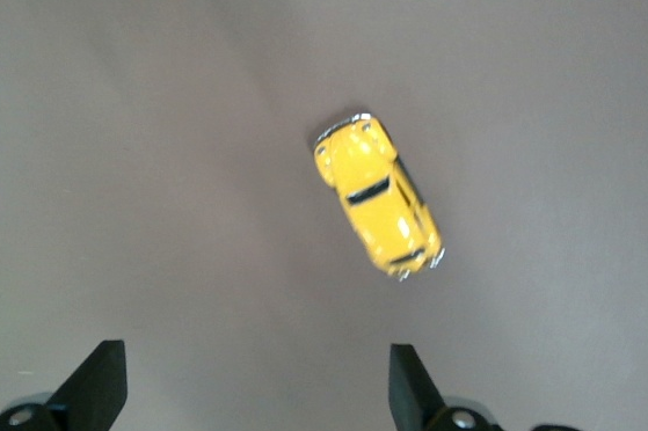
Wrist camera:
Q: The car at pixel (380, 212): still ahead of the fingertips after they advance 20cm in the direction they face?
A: No.
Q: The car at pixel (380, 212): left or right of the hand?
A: Pretty sure it's right.
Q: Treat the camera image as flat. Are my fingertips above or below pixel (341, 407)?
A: The fingertips appear above pixel (341, 407) in the camera image.
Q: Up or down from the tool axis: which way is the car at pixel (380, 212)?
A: Move the gripper up.
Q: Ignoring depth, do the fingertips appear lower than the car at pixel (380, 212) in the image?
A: Yes.
